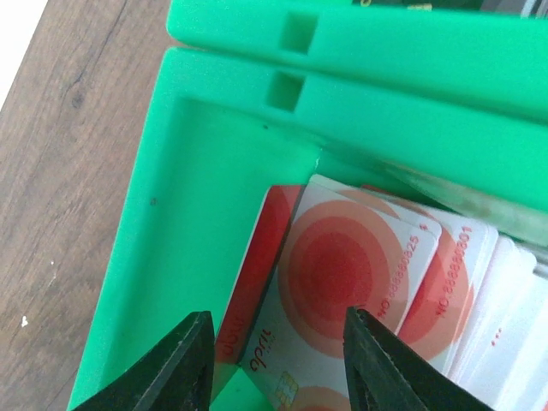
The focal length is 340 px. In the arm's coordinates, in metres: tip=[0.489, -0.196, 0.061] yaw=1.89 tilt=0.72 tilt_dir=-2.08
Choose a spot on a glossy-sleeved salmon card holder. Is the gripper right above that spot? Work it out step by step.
Glossy-sleeved salmon card holder: at (348, 254)
Where the gripper would land: (310, 315)
Offset right in the image ≈ 0.015 m
Offset up in the image ≈ 0.020 m
Image right, in the arm's axes = (cos(yaw), sin(yaw)) = (cos(1.89), sin(1.89)) = (-0.314, 0.949)
Image up, in the arm's axes = (-sin(yaw), cos(yaw)) = (-0.949, -0.314)
Move = offset right × image right + offset up × image up = 0.015 × (-0.314, 0.949) + 0.020 × (-0.949, -0.314) = (-0.024, 0.008) m
Target = tip + move = (0.489, -0.196) + (-0.024, 0.008) = (0.465, -0.188) m
Length of the move = √((-0.024)² + 0.008²) = 0.025 m
Lined up (within 0.02 m)? 0.025 ≥ 0.02, so no
